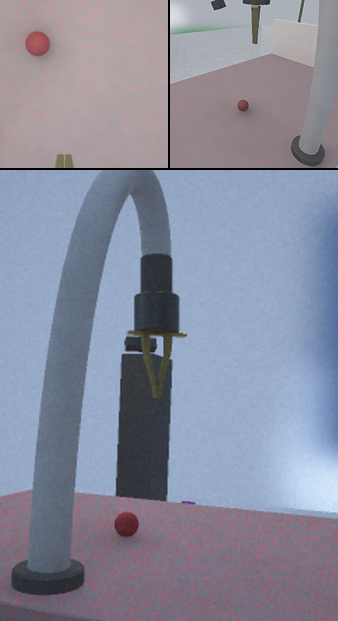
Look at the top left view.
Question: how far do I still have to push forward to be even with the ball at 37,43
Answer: 201 millimetres

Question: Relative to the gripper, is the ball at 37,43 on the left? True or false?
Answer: true

